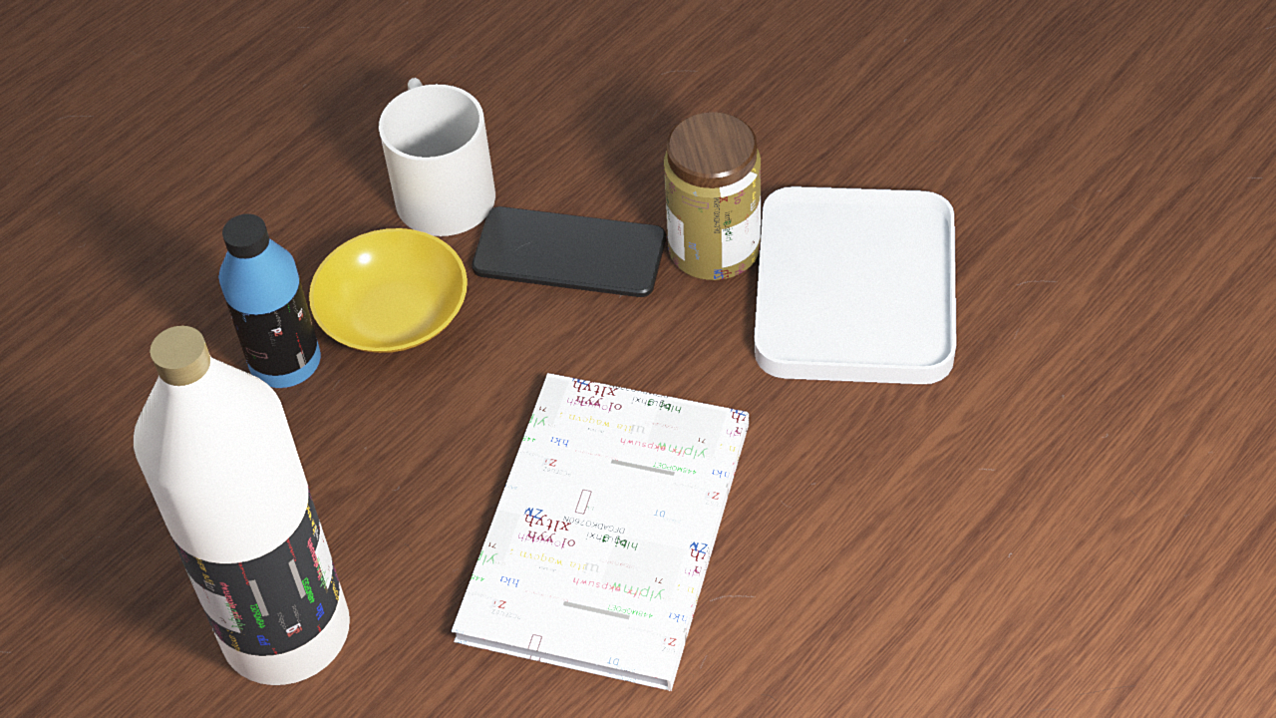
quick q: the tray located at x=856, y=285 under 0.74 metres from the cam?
No.
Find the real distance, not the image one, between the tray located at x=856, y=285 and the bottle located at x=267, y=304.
0.44 metres.
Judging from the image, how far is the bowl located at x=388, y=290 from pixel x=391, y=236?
0.04 metres.
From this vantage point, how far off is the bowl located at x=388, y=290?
1.49 metres.
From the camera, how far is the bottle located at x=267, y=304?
1.37 metres.
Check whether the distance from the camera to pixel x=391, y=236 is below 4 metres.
Yes.
